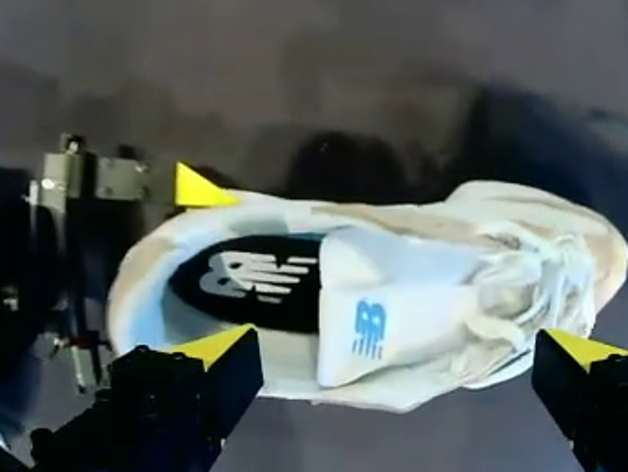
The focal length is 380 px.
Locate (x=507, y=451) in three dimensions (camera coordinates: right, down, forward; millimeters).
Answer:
(151, 192, 260)

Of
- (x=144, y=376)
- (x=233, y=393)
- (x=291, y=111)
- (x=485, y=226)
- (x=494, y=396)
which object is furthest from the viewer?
(x=494, y=396)

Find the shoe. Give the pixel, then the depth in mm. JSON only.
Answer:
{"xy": [520, 273], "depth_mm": 138}

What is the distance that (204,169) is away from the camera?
23.0 cm

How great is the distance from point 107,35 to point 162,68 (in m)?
0.06

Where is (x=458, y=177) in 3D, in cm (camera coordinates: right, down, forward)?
(9.2, -3.7, 23.0)

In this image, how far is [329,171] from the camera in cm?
23.0

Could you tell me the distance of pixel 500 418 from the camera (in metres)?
0.26

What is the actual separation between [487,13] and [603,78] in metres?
0.11

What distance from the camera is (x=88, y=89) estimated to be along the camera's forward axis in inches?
8.75

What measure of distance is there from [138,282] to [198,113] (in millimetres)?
134

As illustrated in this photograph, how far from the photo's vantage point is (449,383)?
13.7 cm

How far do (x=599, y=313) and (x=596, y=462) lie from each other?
25.4 cm

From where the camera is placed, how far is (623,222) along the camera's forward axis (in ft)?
0.77

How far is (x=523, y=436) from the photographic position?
25.8 cm

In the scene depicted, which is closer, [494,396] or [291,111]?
[291,111]

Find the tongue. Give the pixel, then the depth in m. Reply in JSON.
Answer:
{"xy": [376, 318], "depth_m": 0.131}

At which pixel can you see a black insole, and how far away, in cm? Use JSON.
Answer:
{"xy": [247, 276], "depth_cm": 19.4}

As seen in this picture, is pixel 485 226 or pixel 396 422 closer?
pixel 485 226

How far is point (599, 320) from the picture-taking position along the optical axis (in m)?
0.24
